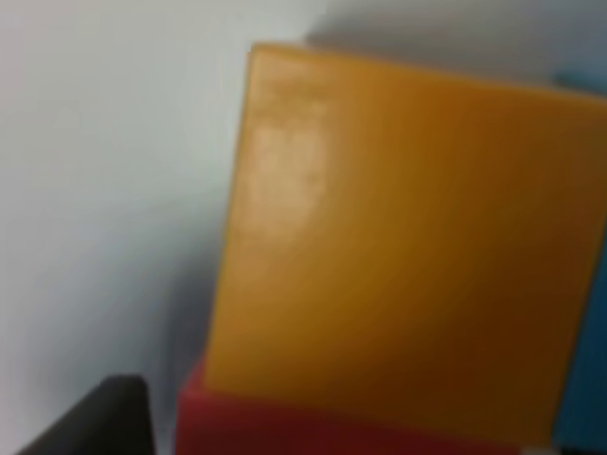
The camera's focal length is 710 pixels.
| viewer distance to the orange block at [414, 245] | 8.1 cm. |
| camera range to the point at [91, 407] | 10.5 cm. |
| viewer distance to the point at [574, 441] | 8.6 cm. |
